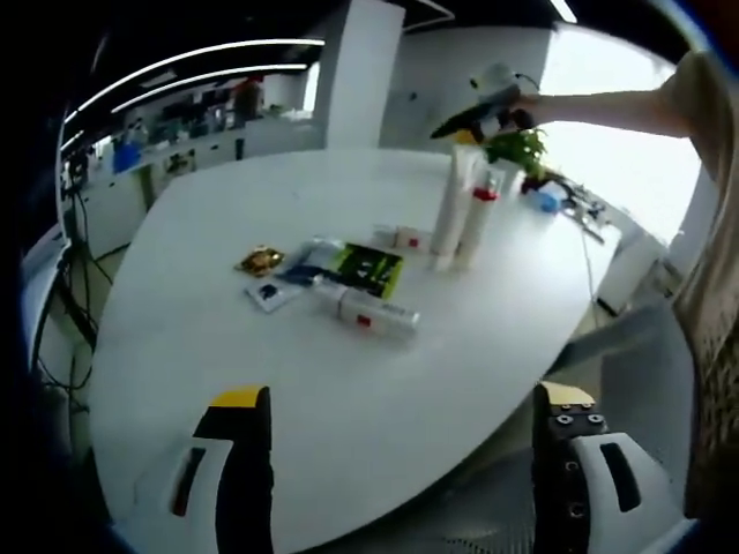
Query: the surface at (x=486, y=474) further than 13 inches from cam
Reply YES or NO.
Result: NO
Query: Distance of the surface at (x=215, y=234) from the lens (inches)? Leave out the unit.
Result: 14.0
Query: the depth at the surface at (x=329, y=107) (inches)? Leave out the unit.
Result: 81.5
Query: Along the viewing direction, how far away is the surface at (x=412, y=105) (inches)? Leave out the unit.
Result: 100.5
